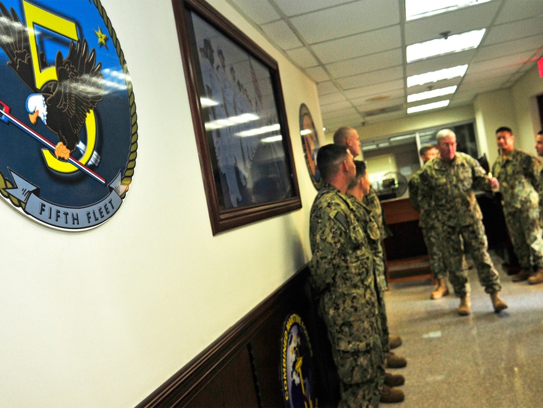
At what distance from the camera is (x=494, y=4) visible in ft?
11.6

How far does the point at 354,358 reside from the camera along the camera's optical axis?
2412 millimetres

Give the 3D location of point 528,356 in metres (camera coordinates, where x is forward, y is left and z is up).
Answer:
(3.02, -1.64, -0.97)

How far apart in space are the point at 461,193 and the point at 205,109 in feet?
9.46

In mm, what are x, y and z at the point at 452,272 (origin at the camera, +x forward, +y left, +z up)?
(4248, -1619, -612)

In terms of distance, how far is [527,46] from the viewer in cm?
502

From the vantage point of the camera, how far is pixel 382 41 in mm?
3958

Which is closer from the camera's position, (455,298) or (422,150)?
(455,298)

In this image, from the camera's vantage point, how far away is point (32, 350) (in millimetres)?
921

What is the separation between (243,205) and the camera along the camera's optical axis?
7.26ft

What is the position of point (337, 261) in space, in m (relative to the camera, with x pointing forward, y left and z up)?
(2.42, -0.34, -0.29)

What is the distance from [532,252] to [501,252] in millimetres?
1225

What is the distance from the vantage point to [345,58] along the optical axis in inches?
168

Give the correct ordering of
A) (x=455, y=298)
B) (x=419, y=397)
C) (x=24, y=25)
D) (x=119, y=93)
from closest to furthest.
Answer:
(x=24, y=25)
(x=119, y=93)
(x=419, y=397)
(x=455, y=298)

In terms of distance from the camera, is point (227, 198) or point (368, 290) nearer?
point (227, 198)

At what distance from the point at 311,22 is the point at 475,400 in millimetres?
2520

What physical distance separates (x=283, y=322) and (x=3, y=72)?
1.77m

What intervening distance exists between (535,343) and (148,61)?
3068 mm

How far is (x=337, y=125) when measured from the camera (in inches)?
350

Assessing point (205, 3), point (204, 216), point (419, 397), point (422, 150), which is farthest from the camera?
point (422, 150)

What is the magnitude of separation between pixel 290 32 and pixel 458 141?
717 cm

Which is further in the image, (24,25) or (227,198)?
(227,198)

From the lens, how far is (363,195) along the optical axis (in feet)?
11.7
